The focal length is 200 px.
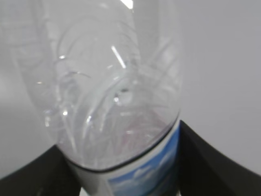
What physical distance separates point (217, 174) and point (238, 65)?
30.1 centimetres

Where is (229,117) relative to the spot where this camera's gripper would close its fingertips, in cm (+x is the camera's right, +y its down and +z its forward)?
(15.7, 1.7, 19.9)

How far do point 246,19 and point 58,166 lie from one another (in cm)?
36.0

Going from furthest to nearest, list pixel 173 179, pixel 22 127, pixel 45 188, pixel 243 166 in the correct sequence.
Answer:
pixel 243 166 > pixel 22 127 > pixel 173 179 > pixel 45 188

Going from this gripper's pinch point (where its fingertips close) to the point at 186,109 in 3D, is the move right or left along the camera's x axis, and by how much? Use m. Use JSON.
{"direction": "right", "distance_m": 0.093}

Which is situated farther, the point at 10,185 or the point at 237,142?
the point at 237,142

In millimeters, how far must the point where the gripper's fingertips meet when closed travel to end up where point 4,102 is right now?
169

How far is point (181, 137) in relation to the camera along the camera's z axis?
9.7cm

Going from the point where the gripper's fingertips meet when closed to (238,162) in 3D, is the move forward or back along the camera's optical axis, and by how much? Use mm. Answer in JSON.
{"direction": "forward", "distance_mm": 183}

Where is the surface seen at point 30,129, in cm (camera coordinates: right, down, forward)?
(-12.4, 4.8, 24.9)

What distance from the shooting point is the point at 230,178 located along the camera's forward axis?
6.5 centimetres

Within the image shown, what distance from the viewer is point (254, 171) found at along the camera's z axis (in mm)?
295

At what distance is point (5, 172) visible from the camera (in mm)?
215

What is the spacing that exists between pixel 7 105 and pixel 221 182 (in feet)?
0.750

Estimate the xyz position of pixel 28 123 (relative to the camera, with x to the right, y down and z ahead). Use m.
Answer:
(-0.126, 0.040, 0.246)

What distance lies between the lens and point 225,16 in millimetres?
336

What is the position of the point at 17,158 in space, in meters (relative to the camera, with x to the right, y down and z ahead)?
(-0.130, 0.077, 0.230)

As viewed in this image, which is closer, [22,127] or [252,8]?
[22,127]

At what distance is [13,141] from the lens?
0.226 m

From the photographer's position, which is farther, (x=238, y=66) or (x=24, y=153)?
(x=238, y=66)

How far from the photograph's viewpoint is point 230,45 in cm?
32.9

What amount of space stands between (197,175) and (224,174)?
0.039ft

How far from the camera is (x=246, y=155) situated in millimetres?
305

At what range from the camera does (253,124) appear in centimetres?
30.8

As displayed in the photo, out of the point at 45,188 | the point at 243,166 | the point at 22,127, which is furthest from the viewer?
the point at 243,166

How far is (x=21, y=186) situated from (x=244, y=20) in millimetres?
372

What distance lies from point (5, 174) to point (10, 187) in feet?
0.633
